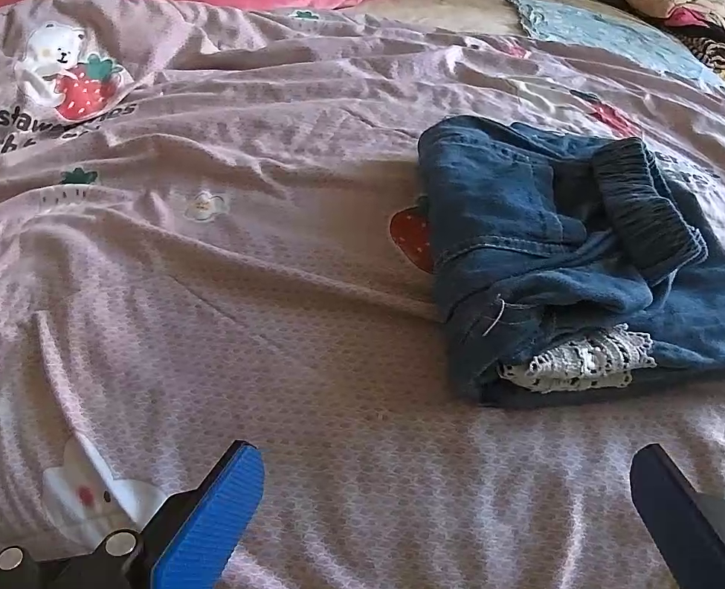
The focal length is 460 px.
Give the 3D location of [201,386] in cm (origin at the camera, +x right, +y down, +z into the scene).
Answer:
(-7.3, 3.9, 19.4)

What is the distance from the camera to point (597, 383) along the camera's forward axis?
0.564 ft

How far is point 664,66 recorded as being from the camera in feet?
2.39

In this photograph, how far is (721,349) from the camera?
17.0cm

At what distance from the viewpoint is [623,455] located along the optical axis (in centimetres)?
16.8

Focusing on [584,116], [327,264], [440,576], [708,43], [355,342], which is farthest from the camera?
[708,43]

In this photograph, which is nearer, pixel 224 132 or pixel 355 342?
pixel 355 342

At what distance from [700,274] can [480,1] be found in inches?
42.96

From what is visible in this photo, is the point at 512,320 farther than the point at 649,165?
No

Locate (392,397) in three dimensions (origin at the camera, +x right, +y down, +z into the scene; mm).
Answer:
(12, 43, 190)

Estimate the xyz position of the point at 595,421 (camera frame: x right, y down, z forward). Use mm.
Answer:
(102, 56, 179)

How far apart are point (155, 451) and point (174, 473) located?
13 mm

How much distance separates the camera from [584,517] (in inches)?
6.05

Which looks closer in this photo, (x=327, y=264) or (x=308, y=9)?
(x=327, y=264)

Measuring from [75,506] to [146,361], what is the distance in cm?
8.0

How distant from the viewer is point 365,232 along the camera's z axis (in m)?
0.26

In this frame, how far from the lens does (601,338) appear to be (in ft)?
0.57

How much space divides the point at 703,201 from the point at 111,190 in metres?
0.48

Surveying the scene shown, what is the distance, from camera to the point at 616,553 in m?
0.14

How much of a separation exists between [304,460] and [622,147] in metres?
0.23

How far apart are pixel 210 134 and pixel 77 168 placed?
11.8 centimetres

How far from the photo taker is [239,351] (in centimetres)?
20.5

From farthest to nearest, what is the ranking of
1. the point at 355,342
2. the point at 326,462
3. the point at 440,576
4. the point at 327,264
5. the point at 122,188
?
1. the point at 122,188
2. the point at 327,264
3. the point at 355,342
4. the point at 326,462
5. the point at 440,576
